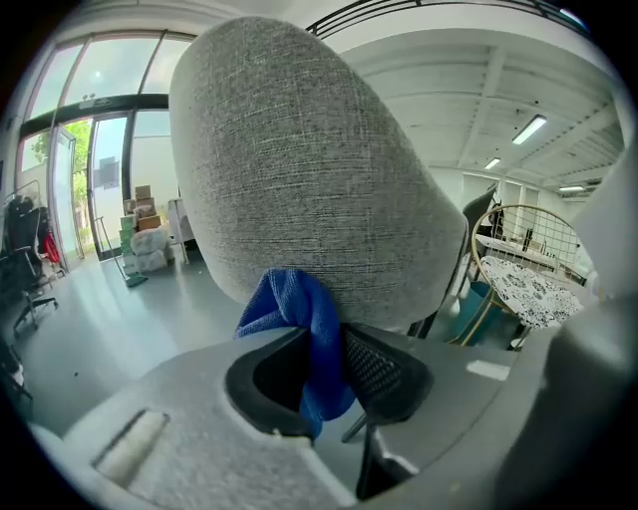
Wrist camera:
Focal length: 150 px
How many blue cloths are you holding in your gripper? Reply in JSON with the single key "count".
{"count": 1}
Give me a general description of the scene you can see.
My gripper is holding a blue cloth in front of a large piece of furniture covered in grey woven fabric. Behind it is a bright indoor space with a smooth grey floor, tall windows and a glass door on the left, and some stacked boxes nearby. On the right there is a chair with a wire back and a patterned seat, under a white ceiling with lights.
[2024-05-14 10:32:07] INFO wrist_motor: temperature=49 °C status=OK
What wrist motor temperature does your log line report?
49 °C
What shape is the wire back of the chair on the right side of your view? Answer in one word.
Round
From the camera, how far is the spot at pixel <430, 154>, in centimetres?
359.0
